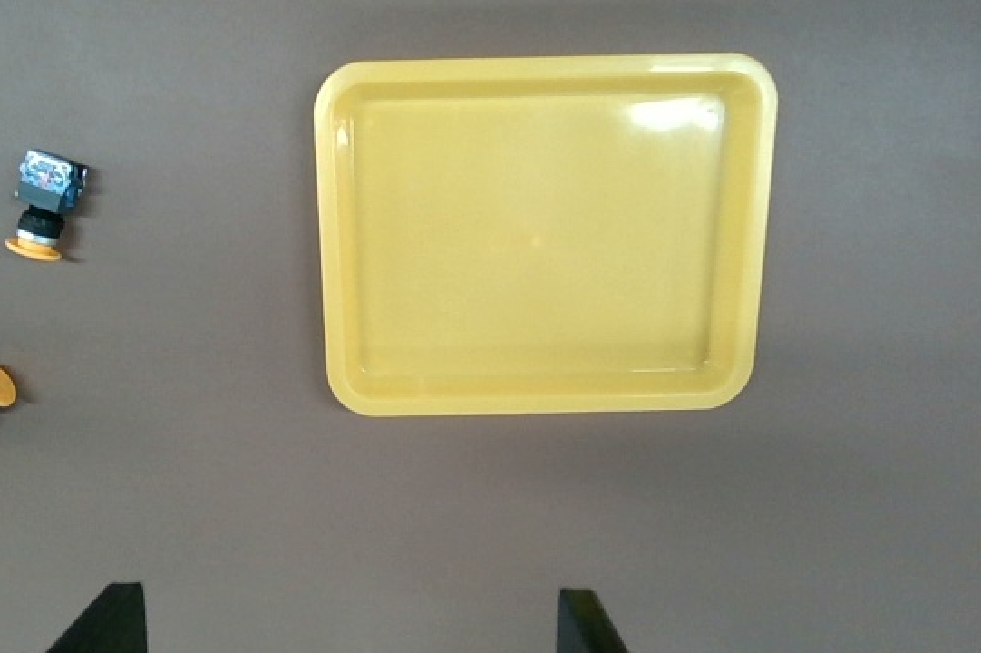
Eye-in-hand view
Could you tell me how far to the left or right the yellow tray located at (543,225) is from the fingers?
right: 12.1 cm
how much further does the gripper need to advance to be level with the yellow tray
39.6 cm
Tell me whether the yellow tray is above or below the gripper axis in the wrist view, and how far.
up: 10.9 cm
